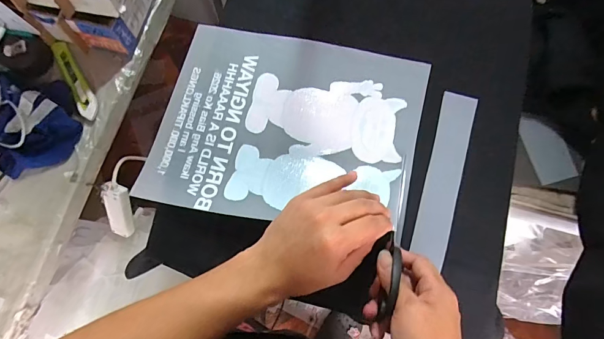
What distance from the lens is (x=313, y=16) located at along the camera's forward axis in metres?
0.490

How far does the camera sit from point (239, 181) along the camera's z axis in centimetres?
41.4

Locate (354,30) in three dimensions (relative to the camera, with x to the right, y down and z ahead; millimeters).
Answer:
(74, -194, 499)

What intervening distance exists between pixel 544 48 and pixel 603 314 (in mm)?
385

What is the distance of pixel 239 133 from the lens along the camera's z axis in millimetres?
434

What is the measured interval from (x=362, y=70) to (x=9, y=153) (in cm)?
55.4

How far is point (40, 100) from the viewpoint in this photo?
53.7cm

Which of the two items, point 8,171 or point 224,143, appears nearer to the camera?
point 224,143

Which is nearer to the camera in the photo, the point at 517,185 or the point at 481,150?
the point at 481,150

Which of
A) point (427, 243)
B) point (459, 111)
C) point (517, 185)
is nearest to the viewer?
point (427, 243)

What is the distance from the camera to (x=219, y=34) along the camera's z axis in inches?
18.27

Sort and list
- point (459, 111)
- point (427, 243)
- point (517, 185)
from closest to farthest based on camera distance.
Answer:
point (427, 243)
point (459, 111)
point (517, 185)

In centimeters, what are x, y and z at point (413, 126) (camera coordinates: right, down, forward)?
(13.7, -5.3, 43.6)

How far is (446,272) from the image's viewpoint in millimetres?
398

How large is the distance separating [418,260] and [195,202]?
9.66 inches

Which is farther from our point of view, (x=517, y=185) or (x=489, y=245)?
(x=517, y=185)

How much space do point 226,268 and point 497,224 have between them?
0.309 metres

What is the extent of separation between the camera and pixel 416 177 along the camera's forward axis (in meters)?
0.418

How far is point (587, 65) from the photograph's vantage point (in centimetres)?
52.8

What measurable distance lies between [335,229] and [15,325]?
51.4cm

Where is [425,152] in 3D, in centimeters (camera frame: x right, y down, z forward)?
(14.9, -2.1, 42.9)

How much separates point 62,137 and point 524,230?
3.353 ft

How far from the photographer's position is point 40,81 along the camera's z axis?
1.930 feet
